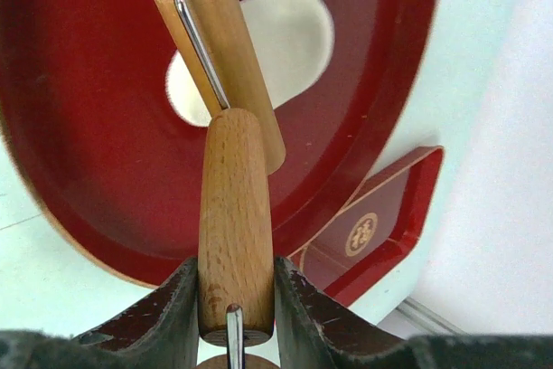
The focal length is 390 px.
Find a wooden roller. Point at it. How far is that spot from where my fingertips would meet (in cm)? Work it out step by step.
Where the fingertips would meet: at (237, 263), depth: about 14.9 cm
Wooden roller: at (234, 223), depth: about 12.8 cm
Forward = object depth - fingertip depth = 12.8 - 14.9 = -2.1 cm
Right of the fingertips: about -0.1 cm
Down from the fingertips: about -1.5 cm
Straight-line distance = sqrt(forward^2 + right^2 + down^2) = sqrt((-2.1)^2 + (-0.1)^2 + (-1.5)^2) = 2.6 cm
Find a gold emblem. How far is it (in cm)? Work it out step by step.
Position in the image: (364, 228)
Opposite edges: (350, 256), (372, 212)
Size in pixels = sqrt((372 - 350)^2 + (256 - 212)^2) = 49 px
Physical size: about 5.6 cm
Distance = focal length * physical size / size in pixels = 390 * 5.6 / 49 = 44.6 cm
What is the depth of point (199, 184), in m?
0.248
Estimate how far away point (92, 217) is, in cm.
20.8
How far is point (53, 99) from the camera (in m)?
0.168
